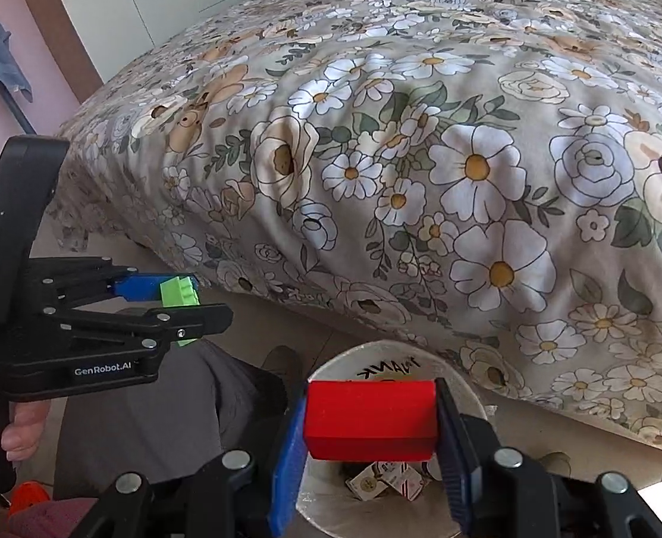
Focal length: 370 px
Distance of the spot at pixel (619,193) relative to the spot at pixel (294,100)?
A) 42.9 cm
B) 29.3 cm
B
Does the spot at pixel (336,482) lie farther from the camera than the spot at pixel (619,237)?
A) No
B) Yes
B
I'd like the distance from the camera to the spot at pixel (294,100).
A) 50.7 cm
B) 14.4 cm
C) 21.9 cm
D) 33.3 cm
D
